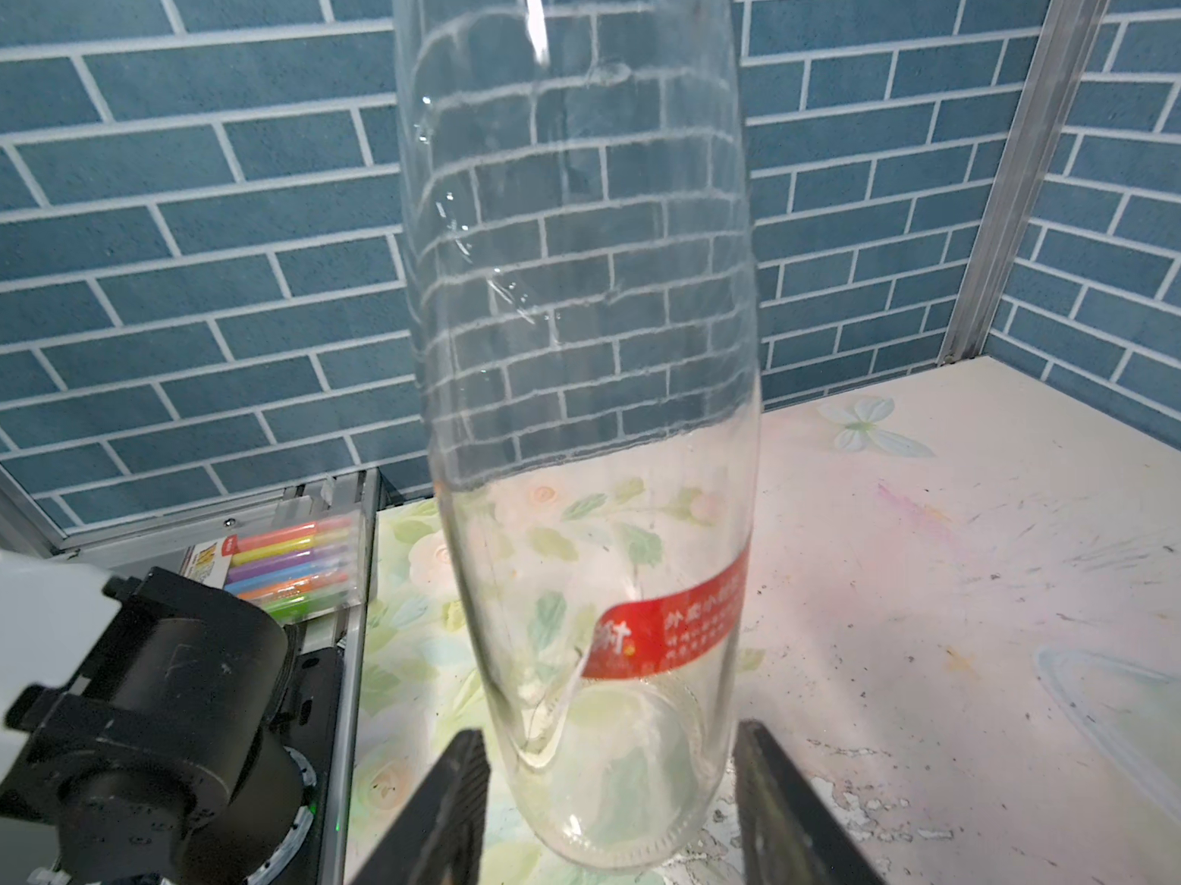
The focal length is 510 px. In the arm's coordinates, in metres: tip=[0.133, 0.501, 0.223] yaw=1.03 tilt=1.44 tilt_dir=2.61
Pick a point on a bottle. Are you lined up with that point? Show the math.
Bottle: at (576, 245)
Going straight down, the gripper lands: below the picture
Error right in the picture ≈ 0.002 m
Error up in the picture ≈ 0.030 m
Picture right, in the arm's axes = (cos(yaw), sin(yaw)) = (cos(1.03), sin(1.03)) = (0.515, 0.857)
Picture up, in the arm's axes = (-sin(yaw), cos(yaw)) = (-0.857, 0.515)
Move = error right · picture right + error up · picture up = 0.002 · (0.515, 0.857) + 0.030 · (-0.857, 0.515) = (-0.025, 0.017) m
New position = tip + move = (0.133, 0.501) + (-0.025, 0.017) = (0.108, 0.518) m
Distance to move = √((-0.025)² + 0.017²) = 0.030 m
Lined up (within 0.02 m)? 0.030 ≥ 0.02, so no
